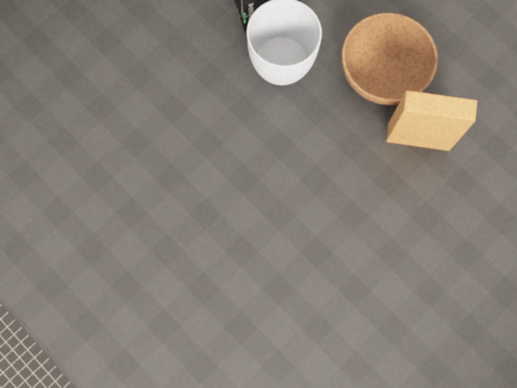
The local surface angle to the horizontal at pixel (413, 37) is 64 degrees.
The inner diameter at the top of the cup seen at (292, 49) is 0.073 m.
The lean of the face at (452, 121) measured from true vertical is 1 degree.
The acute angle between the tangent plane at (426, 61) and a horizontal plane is 64 degrees.
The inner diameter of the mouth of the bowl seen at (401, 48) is 0.095 m.
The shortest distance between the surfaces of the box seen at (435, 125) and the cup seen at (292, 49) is 0.099 m.
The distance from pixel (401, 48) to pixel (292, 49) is 0.121 m.
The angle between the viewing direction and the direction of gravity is 14 degrees.
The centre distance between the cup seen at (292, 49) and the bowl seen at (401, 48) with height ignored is 0.114 m.
